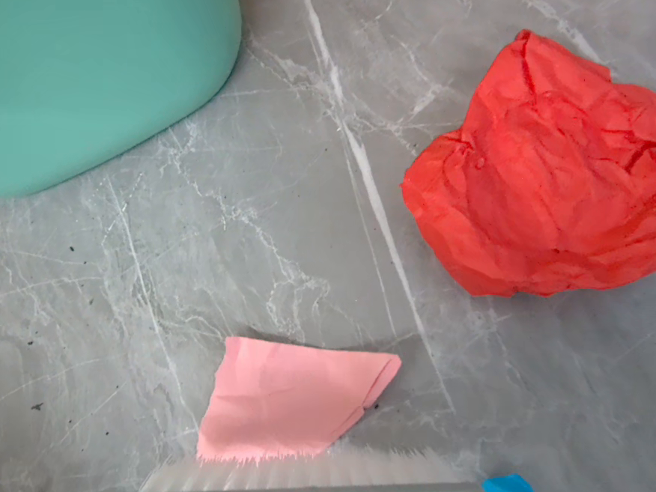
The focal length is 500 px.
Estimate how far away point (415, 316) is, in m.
0.214
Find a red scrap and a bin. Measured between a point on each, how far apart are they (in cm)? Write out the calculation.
Red scrap: at (565, 169), depth ≈ 20.3 cm
Bin: at (35, 14), depth ≈ 17.9 cm
Gap in the image plane ≈ 20.6 cm
Depth gap = 20.3 - 17.9 = 2.4 cm
Total distance = √(gap in the image plane² + depth gap²) = √(20.6² + 2.4²) = 20.7 cm
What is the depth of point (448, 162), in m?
0.199
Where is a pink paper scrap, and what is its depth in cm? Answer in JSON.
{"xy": [293, 398], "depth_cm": 21.0}
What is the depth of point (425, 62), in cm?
25.6
